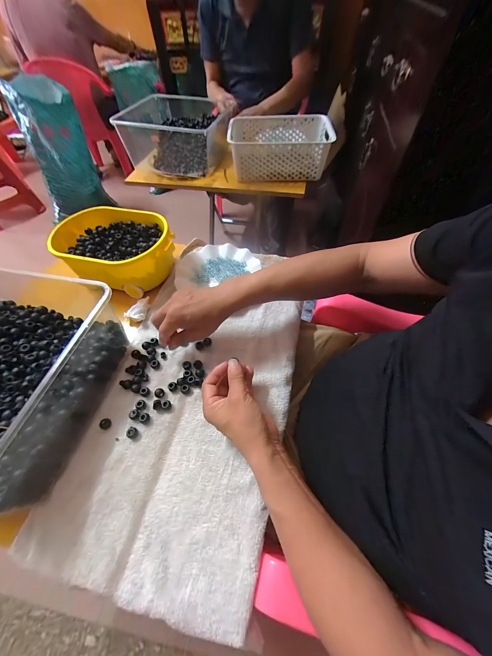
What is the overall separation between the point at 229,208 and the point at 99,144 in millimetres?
1319

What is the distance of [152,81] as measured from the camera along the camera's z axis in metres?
1.36

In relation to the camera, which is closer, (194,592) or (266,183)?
(194,592)

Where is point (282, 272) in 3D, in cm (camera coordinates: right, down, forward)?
(5.8, -8.8, 39.5)

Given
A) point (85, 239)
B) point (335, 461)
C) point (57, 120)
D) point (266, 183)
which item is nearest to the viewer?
point (335, 461)

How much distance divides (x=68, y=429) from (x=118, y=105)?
194.3 cm

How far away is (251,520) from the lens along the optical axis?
0.31 m

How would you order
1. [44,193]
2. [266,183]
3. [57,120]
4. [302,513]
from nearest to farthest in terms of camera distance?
1. [302,513]
2. [266,183]
3. [57,120]
4. [44,193]

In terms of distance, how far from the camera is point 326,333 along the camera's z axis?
0.52 metres

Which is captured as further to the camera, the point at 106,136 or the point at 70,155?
the point at 106,136

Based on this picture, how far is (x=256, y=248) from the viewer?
1228 millimetres

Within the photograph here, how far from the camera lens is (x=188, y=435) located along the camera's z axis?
0.37 m

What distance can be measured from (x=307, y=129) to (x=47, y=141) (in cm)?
113.2

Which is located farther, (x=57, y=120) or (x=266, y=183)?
(x=57, y=120)

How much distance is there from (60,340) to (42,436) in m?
0.15

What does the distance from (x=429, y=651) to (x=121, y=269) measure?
600mm

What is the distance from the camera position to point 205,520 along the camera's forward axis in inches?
12.50

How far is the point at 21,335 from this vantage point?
406 mm

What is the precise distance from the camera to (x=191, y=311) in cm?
37.0

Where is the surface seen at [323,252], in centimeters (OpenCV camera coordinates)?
(12.6, -12.3, 40.5)

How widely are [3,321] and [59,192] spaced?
134.3cm

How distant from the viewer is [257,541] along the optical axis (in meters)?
0.30

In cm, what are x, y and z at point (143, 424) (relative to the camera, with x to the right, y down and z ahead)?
(-16.0, 15.0, 38.7)
